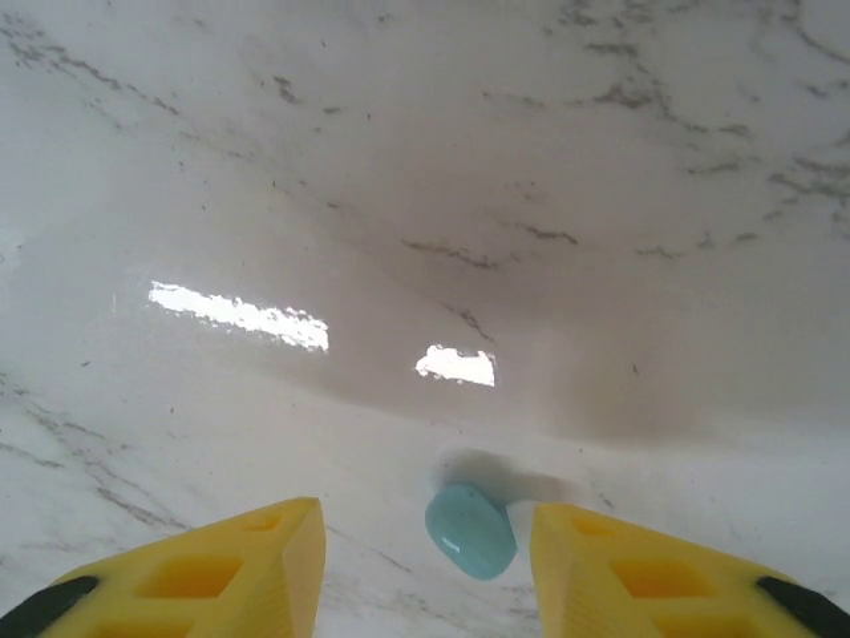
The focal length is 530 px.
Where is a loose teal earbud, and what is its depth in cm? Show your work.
Location: (469, 531)
Edge pixels: (432, 501), (515, 556)
Size in pixels = sqrt((515 - 432)**2 + (556 - 501)**2) = 100 px
Physical size ~ 2.1 cm
Depth = focal length * physical size / size in pixels = 530 * 2.1 / 100 = 11.1 cm
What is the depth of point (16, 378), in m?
0.12
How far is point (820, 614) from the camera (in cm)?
5.6
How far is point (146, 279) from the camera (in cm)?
10.3
